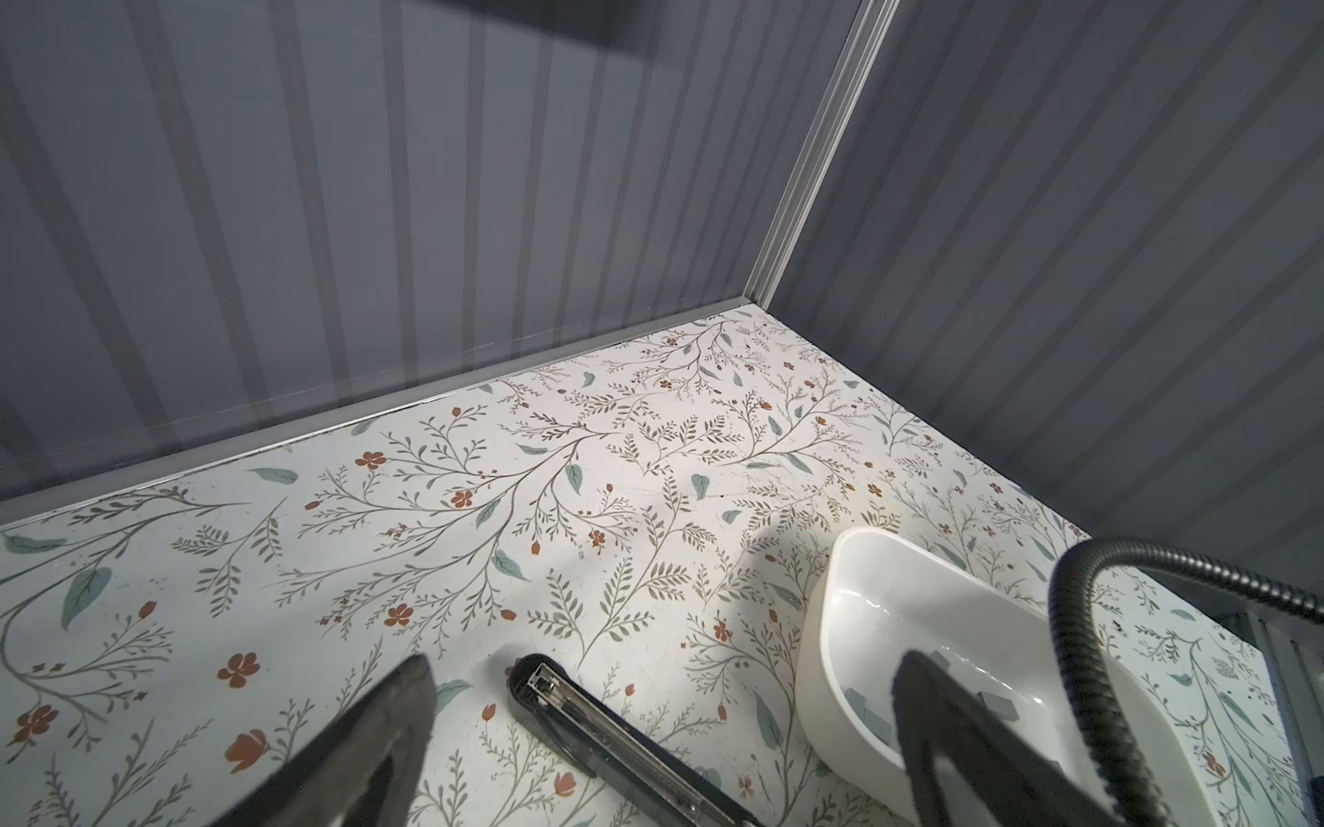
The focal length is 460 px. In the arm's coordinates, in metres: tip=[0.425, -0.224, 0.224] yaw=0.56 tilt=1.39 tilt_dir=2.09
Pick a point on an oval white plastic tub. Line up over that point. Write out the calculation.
Oval white plastic tub: at (852, 573)
Going straight down, the gripper lands: below the picture
Gap right in the picture ≈ 0.208 m
Gap up in the picture ≈ 0.183 m
Picture right, in the arm's axes = (cos(yaw), sin(yaw)) = (cos(0.56), sin(0.56)) = (0.847, 0.531)
Picture up, in the arm's axes = (-sin(yaw), cos(yaw)) = (-0.531, 0.847)
Move = gap right * picture right + gap up * picture up = 0.208 * (0.847, 0.531) + 0.183 * (-0.531, 0.847) = (0.079, 0.265) m
New position = tip + move = (0.425, -0.224) + (0.079, 0.265) = (0.504, 0.041) m
Distance to move = sqrt(0.079^2 + 0.265^2) = 0.277 m
Lined up already (within 0.02 m)? 0.277 >= 0.02, so no
